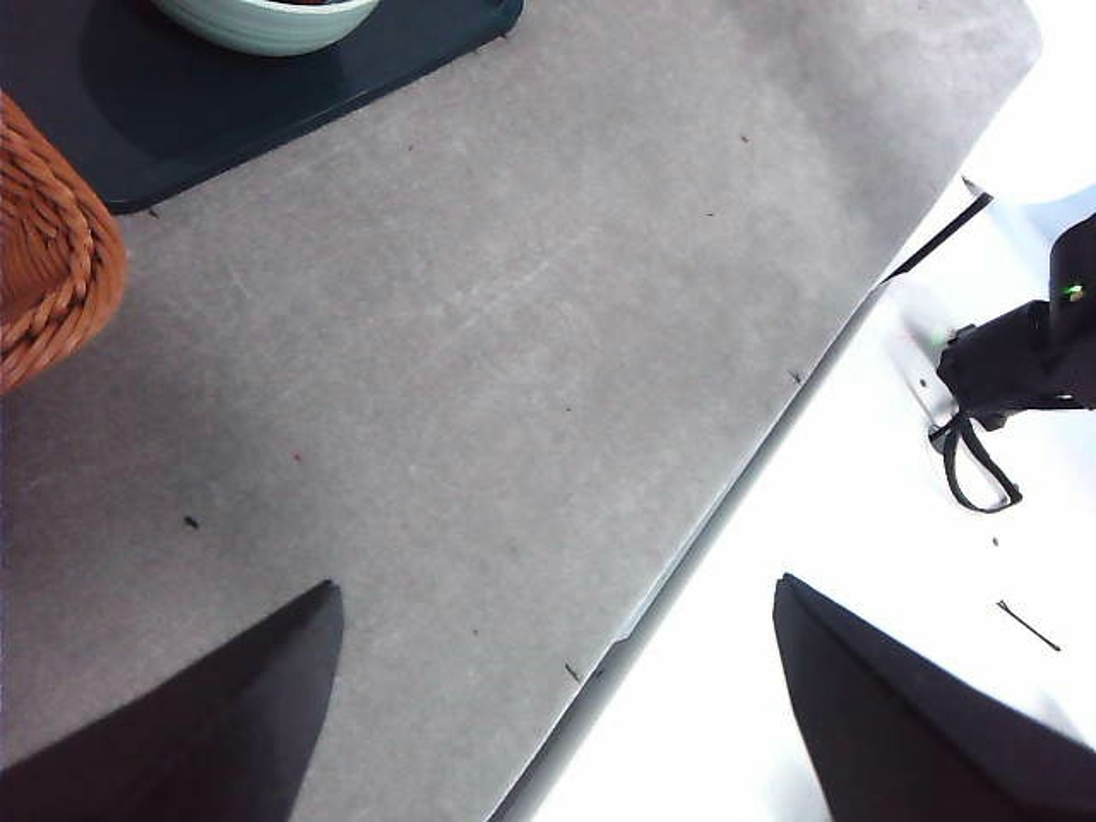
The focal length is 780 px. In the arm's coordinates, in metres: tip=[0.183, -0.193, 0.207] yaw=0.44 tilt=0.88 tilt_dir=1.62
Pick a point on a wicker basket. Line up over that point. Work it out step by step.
Wicker basket: pixel (41, 257)
Where the gripper would land: (346, 701)
Error right in the image: about -0.114 m
Error up in the image: about 0.115 m
Image right, in the arm's axes = (cos(yaw), sin(yaw)) = (cos(0.44), sin(0.44)) = (0.905, 0.426)
Image up, in the arm's axes = (-sin(yaw), cos(yaw)) = (-0.426, 0.905)
Move = error right * image right + error up * image up = -0.114 * (0.905, 0.426) + 0.115 * (-0.426, 0.905) = (-0.152, 0.056) m
Target = tip + move = (0.183, -0.193) + (-0.152, 0.056) = (0.031, -0.137) m
Distance to move = sqrt((-0.152)^2 + 0.056^2) = 0.162 m
Lined up to begin with (within 0.02 m)? 0.162 >= 0.02, so no
